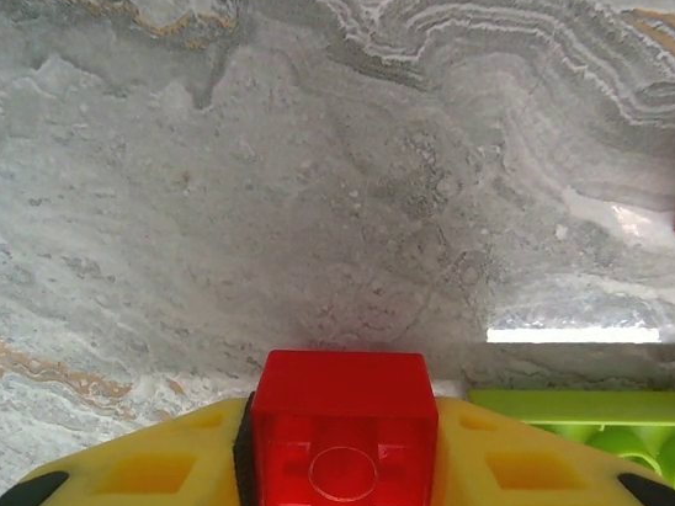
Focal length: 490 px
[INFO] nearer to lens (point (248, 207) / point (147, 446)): point (147, 446)
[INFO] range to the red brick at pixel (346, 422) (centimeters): 8
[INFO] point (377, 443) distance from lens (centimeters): 8
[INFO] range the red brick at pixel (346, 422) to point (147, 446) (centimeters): 3
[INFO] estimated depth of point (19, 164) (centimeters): 9
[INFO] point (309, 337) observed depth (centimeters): 10
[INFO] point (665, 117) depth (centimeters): 9
